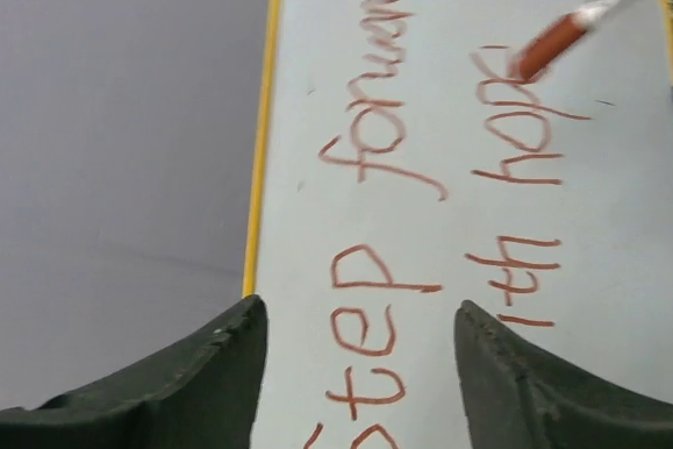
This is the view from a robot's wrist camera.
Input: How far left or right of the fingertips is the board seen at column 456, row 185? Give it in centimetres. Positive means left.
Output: -5.7
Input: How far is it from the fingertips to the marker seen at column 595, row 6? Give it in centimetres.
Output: 14.6
